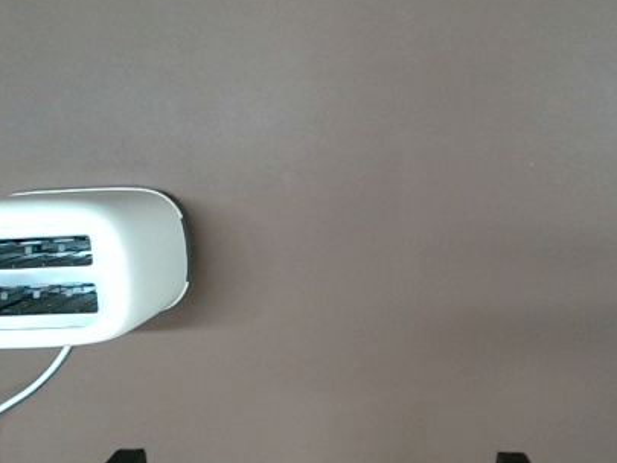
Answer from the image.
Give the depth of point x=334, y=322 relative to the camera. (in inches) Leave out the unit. 26.0
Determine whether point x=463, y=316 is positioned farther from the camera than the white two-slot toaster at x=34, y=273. Yes
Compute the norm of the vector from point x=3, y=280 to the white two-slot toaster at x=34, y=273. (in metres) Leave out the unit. 0.028
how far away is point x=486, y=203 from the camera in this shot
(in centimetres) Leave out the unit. 62.4
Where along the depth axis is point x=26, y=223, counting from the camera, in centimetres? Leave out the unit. 53.3
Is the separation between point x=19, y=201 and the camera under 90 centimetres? Yes
